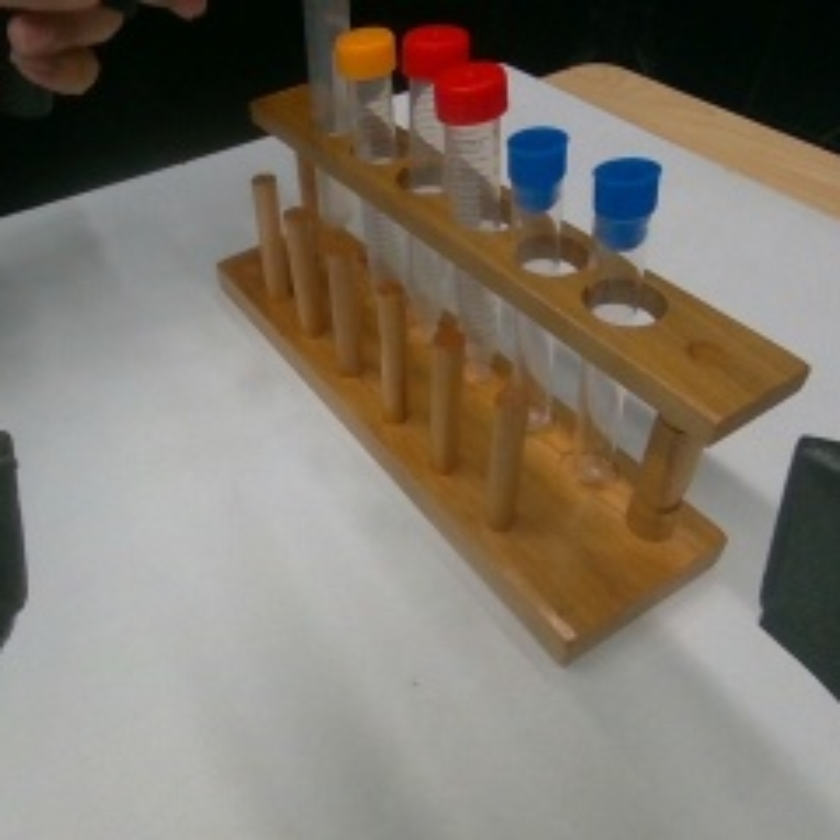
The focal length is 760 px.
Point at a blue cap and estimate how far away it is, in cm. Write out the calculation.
Position in the image: (540, 145)
Edges: (539, 127), (539, 211)
Size in pixels = 211 − 127 = 84 px
Actual size ≈ 2.2 cm
Distance from the camera = focal length × actual size / size in pixels = 760 × 2.2 / 84 = 19.9 cm
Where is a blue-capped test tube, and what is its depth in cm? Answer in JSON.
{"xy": [628, 180], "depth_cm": 18.9}
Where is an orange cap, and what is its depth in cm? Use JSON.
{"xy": [362, 43], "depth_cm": 26.0}
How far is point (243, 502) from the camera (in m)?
0.28
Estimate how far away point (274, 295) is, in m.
0.34
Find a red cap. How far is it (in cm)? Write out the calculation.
Position in the image: (470, 82)
Edges: (435, 94), (505, 94)
Size in pixels = 505 − 435 = 70 px
Actual size ≈ 2.0 cm
Distance from the camera = focal length × actual size / size in pixels = 760 × 2.0 / 70 = 21.7 cm
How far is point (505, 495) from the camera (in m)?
0.23
